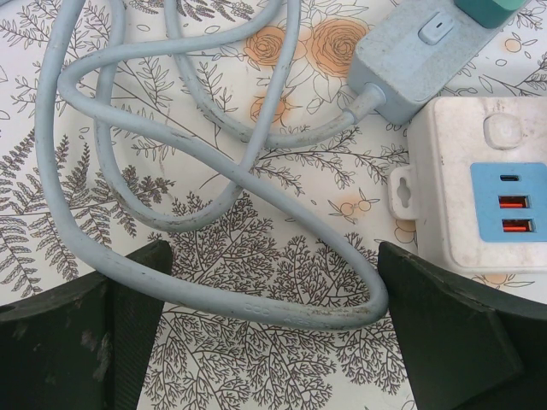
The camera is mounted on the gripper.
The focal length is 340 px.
**Question:** Moving sideways, through which edge could the white power strip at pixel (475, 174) leave the frame after the shorter trip: right or left?
**Answer:** right

**Question:** Sweeping a ruler's edge bottom-to-top across the picture, which object does it meet first, the white power strip or the teal plug?
**Answer:** the white power strip

